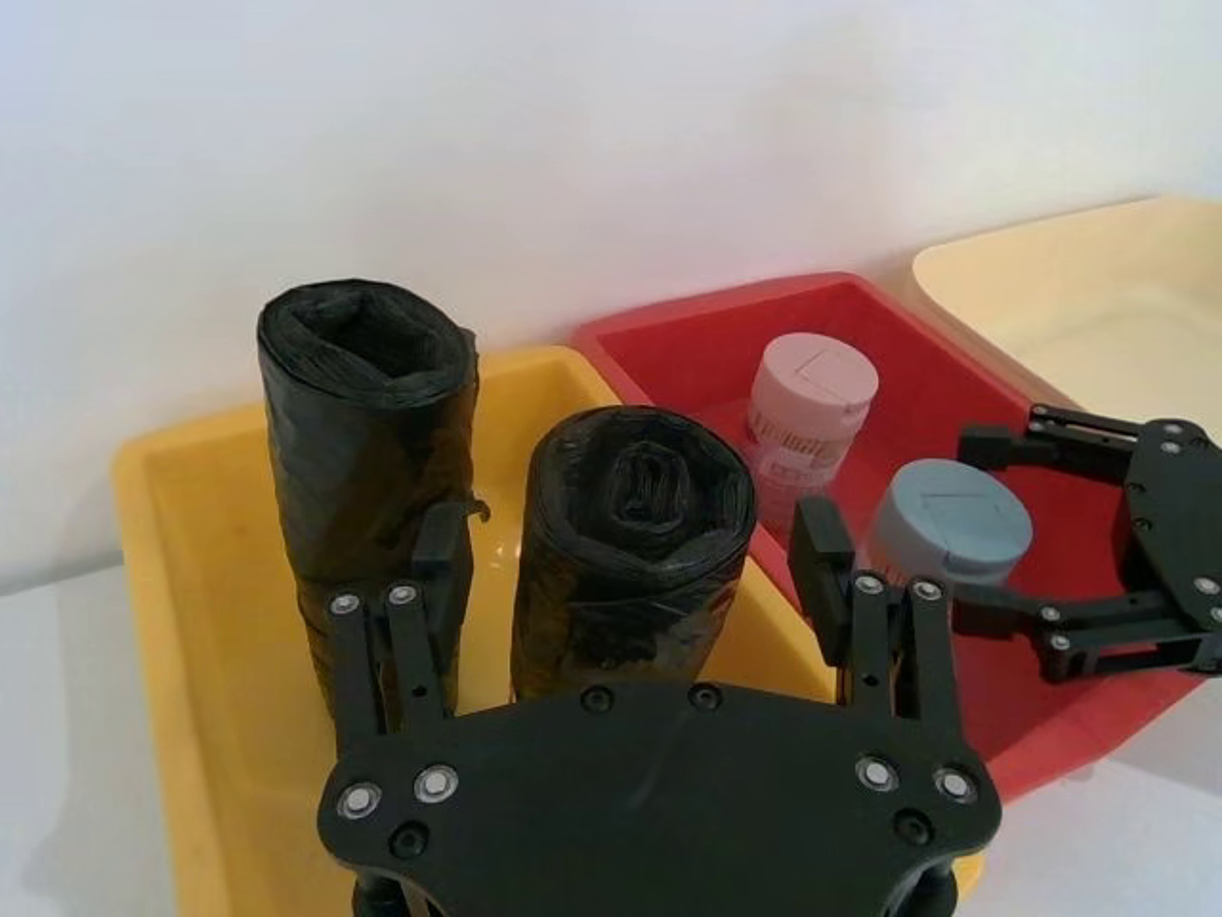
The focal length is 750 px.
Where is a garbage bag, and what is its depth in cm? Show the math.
Pixel: (638, 524)
Edge pixels: (523, 546), (741, 569)
Apparent size = √((741 - 523)² + (569 - 546)²) = 219 px
Physical size ≈ 4.0 cm
Depth = focal length × physical size / apparent size = 750 × 4.0 / 219 = 13.7 cm
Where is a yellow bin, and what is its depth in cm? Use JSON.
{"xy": [235, 702], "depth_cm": 27.8}
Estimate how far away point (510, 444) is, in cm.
35.4
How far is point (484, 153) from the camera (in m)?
0.275
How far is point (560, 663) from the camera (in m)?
0.149
